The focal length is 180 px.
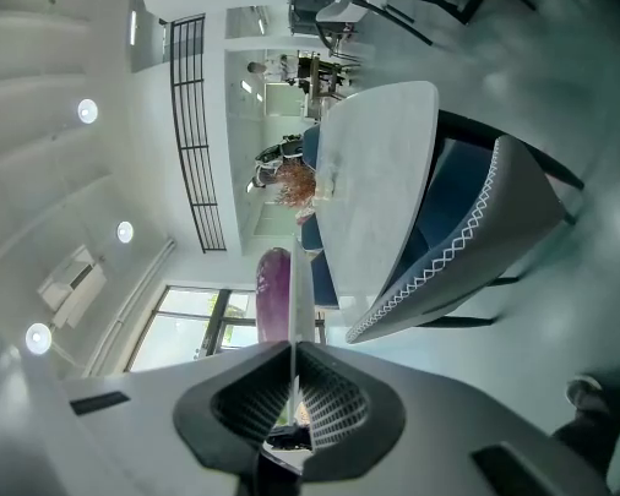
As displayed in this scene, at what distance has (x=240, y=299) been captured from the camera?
4.614 m

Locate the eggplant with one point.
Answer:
(273,295)

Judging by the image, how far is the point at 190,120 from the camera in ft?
10.785

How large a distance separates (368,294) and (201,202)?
5.294 metres

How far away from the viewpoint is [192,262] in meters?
4.917

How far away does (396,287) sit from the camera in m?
0.169

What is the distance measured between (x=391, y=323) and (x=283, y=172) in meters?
0.685

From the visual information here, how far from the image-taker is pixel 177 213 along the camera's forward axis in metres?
4.596

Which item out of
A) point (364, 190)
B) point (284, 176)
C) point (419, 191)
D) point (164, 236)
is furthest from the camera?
point (164, 236)

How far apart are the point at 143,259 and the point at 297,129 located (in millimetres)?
6504

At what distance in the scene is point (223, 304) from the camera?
14.210 feet

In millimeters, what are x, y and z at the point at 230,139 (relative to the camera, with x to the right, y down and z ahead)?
(-1779, -2526, 3726)

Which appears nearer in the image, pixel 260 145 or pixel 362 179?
pixel 362 179

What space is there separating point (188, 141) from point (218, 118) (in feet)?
3.299

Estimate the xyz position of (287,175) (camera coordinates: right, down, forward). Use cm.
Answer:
(-9.0, -29.5, 72.6)

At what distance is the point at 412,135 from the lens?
25.7cm

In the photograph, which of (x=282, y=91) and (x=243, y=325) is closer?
(x=243, y=325)

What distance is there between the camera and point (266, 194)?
7119mm
